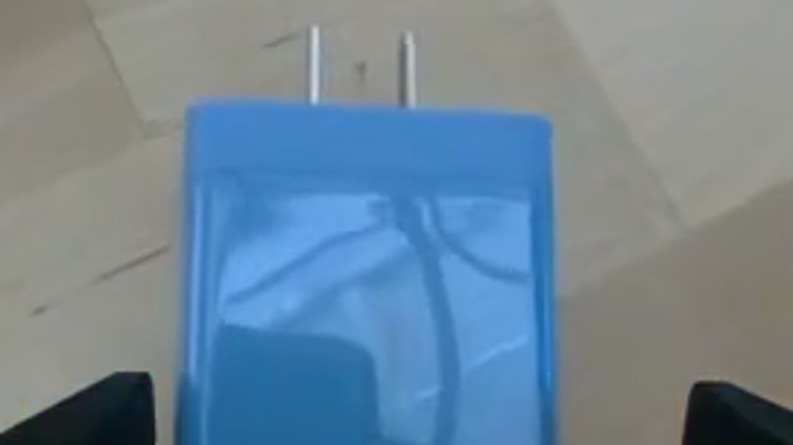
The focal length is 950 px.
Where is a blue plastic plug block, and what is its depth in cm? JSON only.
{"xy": [373, 338], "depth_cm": 10.7}
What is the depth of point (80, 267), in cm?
13.3
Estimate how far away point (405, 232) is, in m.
0.110
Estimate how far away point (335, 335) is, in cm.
10.7
